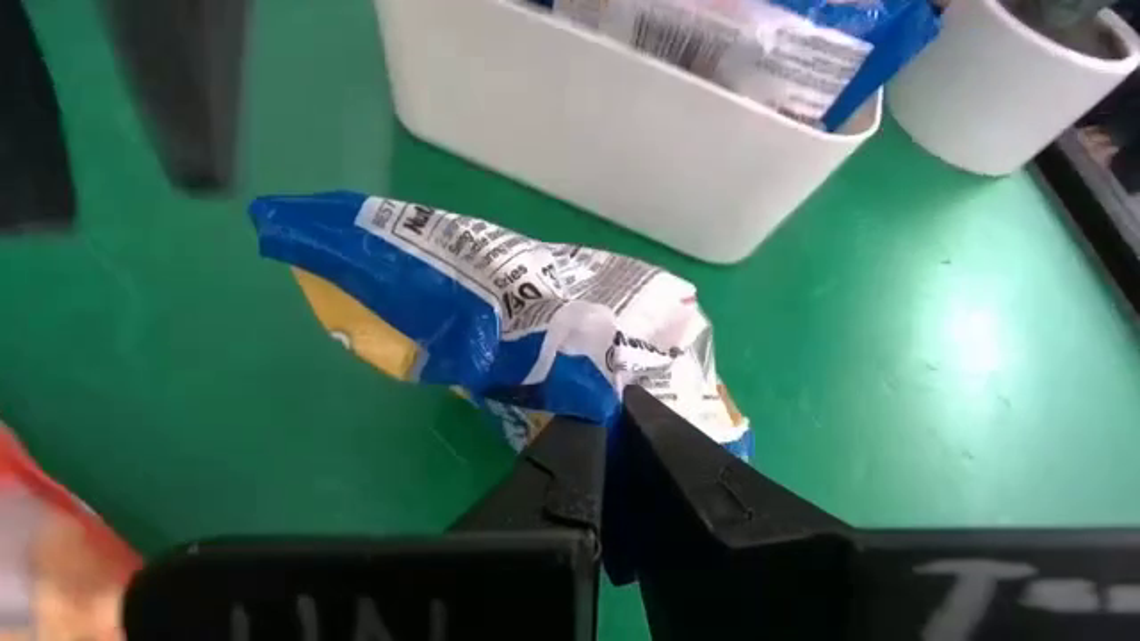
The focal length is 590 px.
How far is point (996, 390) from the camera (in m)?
0.250
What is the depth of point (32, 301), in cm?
18.2
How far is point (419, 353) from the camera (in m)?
0.113
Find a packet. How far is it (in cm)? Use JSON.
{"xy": [528, 321], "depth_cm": 10.6}
